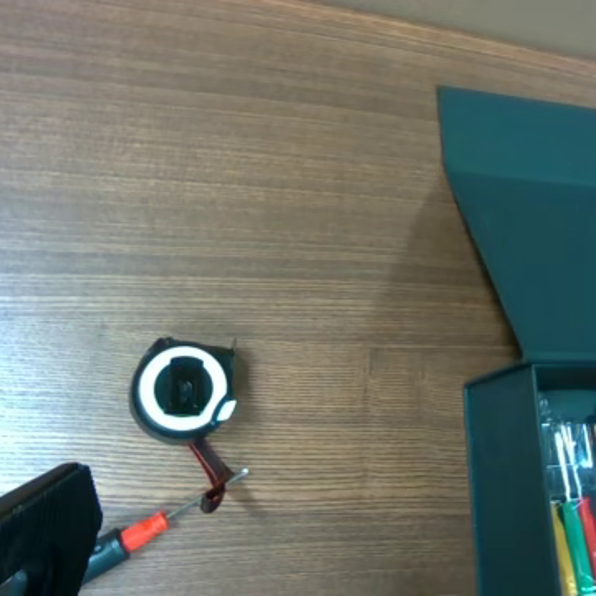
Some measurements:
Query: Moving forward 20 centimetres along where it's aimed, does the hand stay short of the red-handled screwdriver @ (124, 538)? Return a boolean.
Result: false
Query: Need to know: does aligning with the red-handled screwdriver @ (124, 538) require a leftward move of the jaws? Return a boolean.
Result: true
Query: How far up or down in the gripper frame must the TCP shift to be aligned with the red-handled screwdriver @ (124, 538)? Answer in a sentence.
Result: Moving 16.2 centimetres down aligns it.
